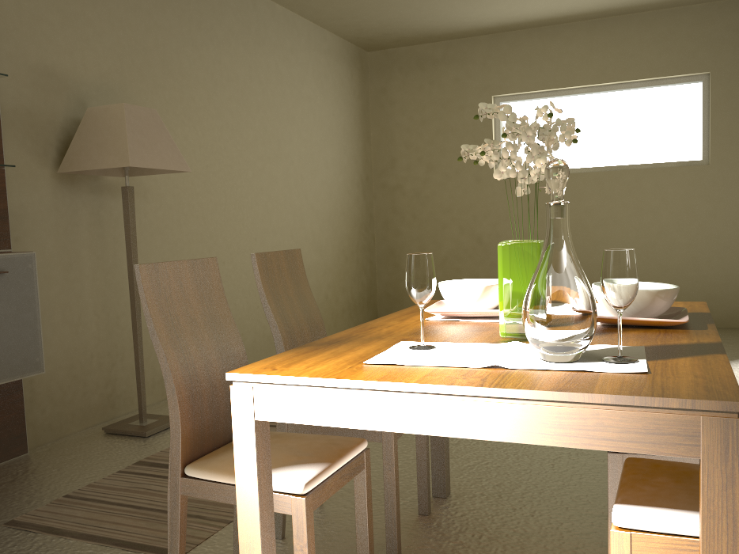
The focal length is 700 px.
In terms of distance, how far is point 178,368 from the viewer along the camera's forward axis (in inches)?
74.6

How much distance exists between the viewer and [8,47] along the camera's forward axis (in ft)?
11.6

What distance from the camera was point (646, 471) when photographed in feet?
5.54

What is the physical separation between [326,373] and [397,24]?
588 centimetres

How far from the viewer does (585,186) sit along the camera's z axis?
22.9 feet

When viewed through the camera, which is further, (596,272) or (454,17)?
(596,272)

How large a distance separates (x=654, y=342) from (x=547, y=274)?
0.43 m

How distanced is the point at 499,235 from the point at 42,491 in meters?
5.31

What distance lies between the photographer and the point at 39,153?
3.71m

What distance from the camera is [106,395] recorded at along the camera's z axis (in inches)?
163

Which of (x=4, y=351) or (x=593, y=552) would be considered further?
(x=4, y=351)

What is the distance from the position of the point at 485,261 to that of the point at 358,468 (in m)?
5.62

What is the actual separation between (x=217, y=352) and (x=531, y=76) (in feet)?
19.3

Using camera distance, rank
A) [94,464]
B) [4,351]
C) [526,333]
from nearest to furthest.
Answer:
[526,333]
[4,351]
[94,464]

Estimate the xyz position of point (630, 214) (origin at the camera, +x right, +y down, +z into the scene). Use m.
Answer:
(2.54, -0.60, 6.83)

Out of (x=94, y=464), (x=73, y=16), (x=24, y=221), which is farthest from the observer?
(x=73, y=16)

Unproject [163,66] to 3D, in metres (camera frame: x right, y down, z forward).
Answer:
(-1.36, -1.39, 4.63)

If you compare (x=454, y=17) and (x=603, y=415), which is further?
(x=454, y=17)

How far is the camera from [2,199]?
11.4 ft

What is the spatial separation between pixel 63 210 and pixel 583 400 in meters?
3.39

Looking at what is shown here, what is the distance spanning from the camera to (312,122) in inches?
258

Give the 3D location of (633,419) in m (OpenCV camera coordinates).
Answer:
(0.45, 0.24, 1.21)

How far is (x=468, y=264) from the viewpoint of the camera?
751 cm
